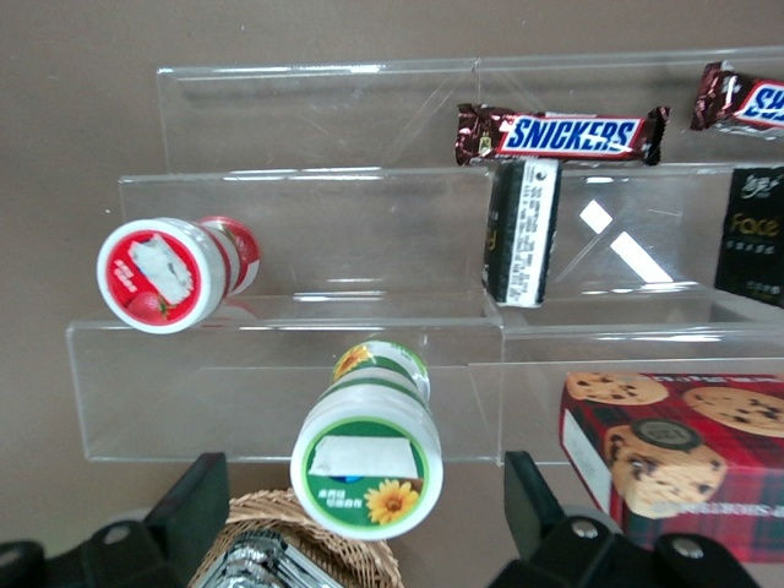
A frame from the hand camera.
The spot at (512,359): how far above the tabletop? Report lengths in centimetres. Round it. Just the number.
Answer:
14
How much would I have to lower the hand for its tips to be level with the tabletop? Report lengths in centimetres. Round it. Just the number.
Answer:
24
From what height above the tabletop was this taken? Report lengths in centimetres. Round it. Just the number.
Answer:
38
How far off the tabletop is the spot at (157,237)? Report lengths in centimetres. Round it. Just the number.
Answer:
17
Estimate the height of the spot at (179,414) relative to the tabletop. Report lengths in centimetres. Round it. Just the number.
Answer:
15
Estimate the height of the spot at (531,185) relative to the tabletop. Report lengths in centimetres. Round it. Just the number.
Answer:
14
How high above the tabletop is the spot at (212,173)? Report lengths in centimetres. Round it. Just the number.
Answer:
0
